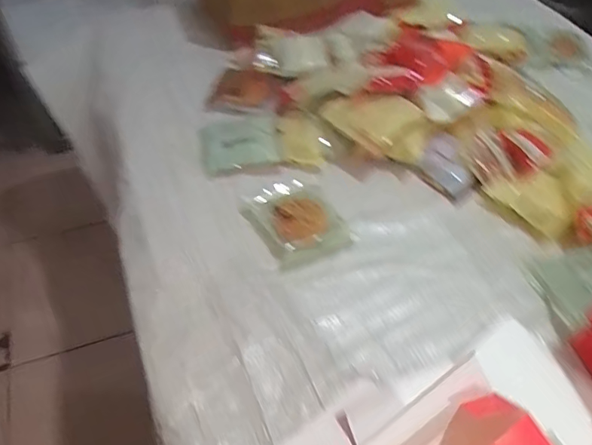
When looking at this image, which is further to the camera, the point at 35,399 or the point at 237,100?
the point at 35,399

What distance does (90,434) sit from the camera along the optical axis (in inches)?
44.95

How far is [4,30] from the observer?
43.71 inches

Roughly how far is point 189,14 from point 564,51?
2.491ft

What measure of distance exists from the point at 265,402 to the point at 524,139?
20.08 inches

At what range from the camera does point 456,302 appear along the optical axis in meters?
0.544

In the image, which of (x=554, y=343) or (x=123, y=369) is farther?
(x=123, y=369)

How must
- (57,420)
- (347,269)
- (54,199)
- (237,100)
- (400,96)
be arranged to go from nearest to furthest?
(347,269) < (400,96) < (237,100) < (57,420) < (54,199)

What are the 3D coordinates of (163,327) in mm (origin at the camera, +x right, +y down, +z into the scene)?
(-151, 120, 521)

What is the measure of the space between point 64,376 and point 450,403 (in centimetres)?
115.3

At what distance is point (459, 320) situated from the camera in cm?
53.0

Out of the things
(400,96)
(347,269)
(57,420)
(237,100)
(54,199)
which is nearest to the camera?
(347,269)

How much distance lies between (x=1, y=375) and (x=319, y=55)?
108.6 cm

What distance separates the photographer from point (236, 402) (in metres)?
0.470

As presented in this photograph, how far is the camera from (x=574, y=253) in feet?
1.877

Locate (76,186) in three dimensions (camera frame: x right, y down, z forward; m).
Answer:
(-0.782, -0.127, 1.622)

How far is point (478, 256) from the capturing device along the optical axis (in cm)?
58.6

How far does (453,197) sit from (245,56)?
51.9 cm

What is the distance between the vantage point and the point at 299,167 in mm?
693

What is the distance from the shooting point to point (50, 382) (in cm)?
116.0

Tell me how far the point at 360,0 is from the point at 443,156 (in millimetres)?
381

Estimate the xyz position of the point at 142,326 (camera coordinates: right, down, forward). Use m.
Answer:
(-0.176, 0.119, 0.523)

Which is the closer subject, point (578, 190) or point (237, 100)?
point (578, 190)
